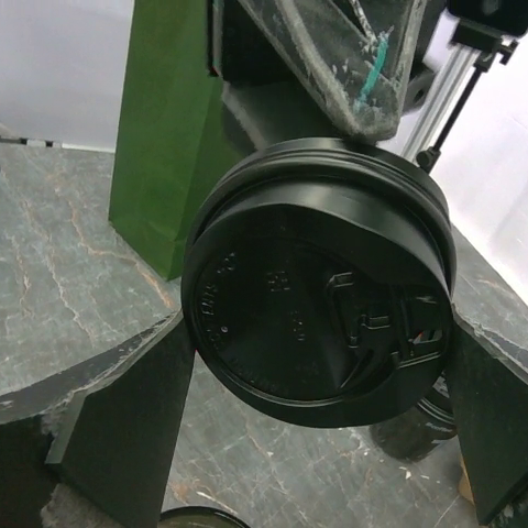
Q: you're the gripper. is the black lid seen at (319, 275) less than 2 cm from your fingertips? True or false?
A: False.
